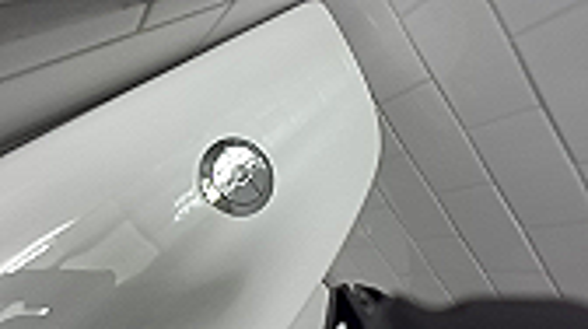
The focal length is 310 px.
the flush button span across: 5.4 cm
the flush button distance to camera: 22.6 cm
